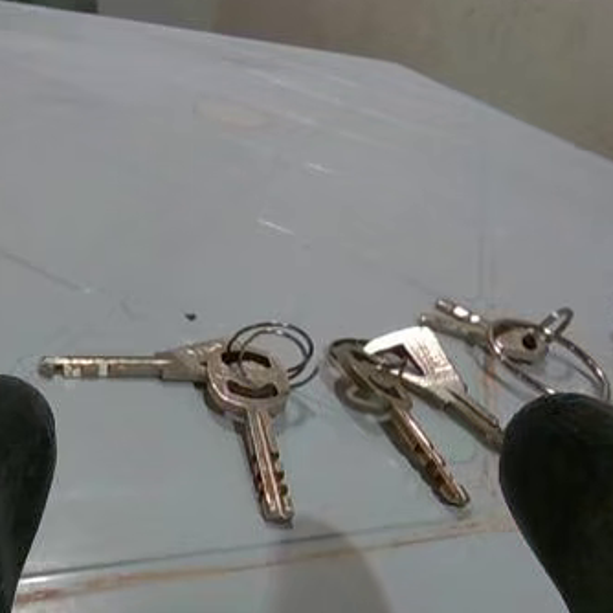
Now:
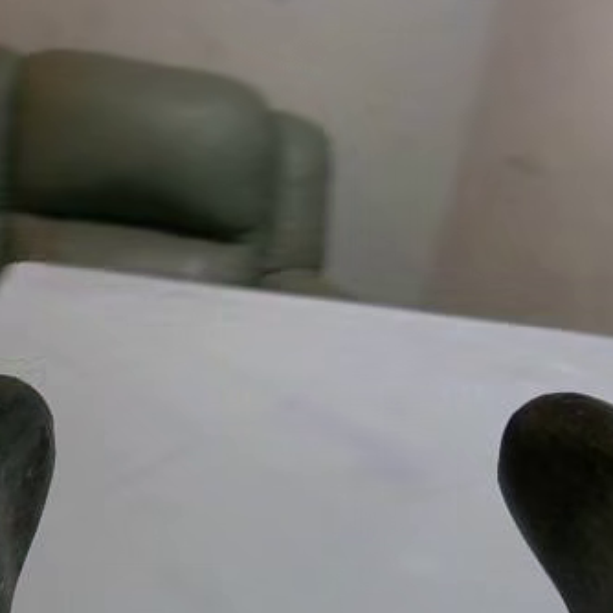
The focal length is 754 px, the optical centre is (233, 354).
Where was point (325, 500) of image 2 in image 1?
out of view
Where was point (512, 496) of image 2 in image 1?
on the gripper
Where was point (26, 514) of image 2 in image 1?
on the gripper
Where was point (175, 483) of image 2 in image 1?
out of view
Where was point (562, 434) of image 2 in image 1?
on the gripper
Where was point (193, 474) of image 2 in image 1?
out of view
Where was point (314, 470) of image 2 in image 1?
out of view
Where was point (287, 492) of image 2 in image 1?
out of view
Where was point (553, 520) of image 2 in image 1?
on the gripper
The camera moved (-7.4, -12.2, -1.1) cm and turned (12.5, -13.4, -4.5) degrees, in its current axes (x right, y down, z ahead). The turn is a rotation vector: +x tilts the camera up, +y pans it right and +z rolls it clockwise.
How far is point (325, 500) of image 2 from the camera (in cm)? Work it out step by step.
Same point in image 1: out of view, so can't triangulate
Depth by eye ≈ 41.6 cm
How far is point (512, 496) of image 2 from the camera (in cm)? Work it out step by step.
Same point in image 1: it moves with the camera, so can't triangulate
Depth by eye ≈ 10.1 cm
